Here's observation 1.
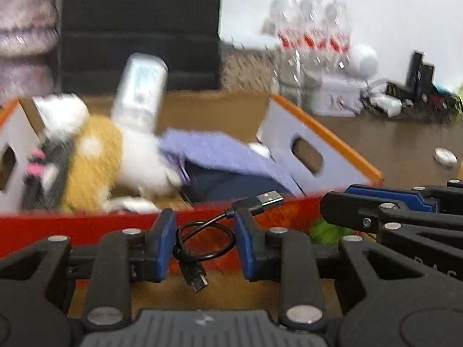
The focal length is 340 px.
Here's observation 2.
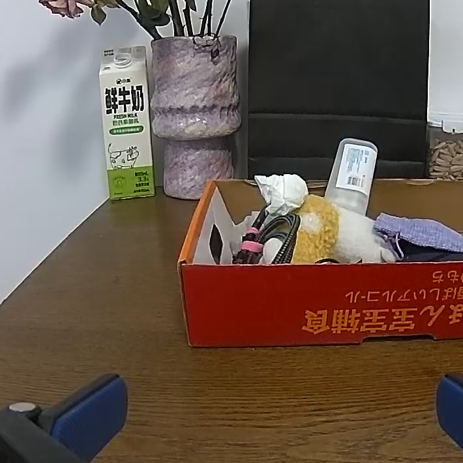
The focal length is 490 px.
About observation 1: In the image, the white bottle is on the left.
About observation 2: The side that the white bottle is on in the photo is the right.
